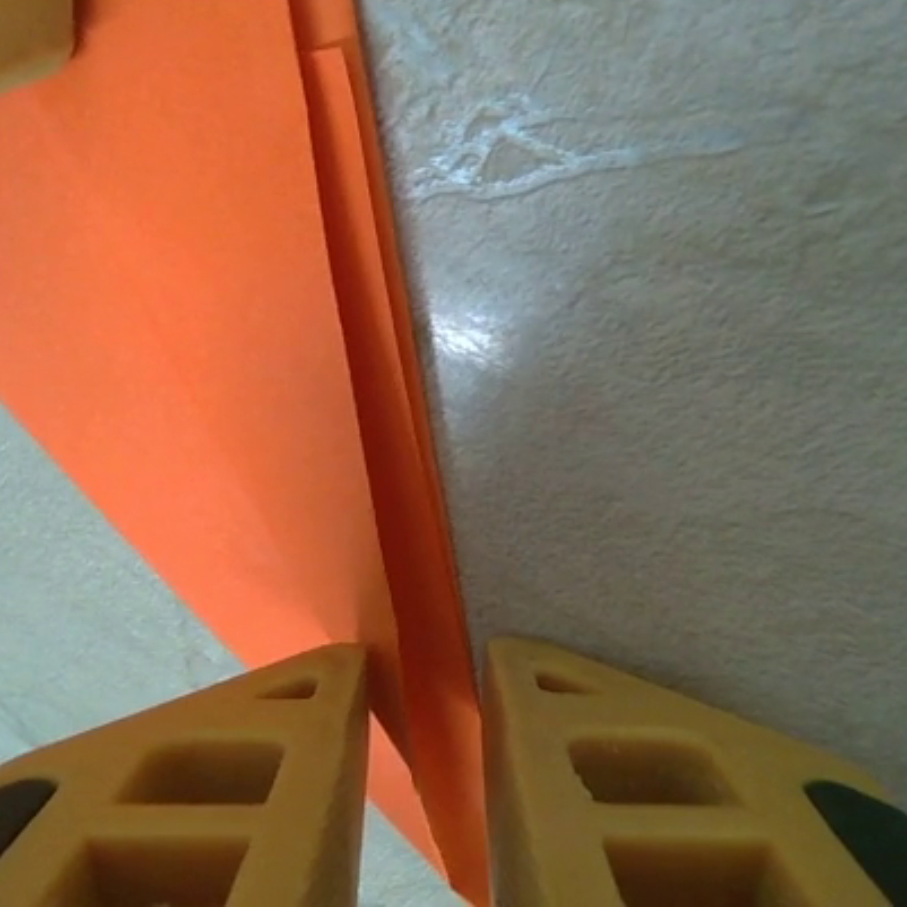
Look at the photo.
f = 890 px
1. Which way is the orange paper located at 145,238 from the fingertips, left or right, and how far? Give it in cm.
3.0 cm to the left
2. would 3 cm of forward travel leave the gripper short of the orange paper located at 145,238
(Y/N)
N
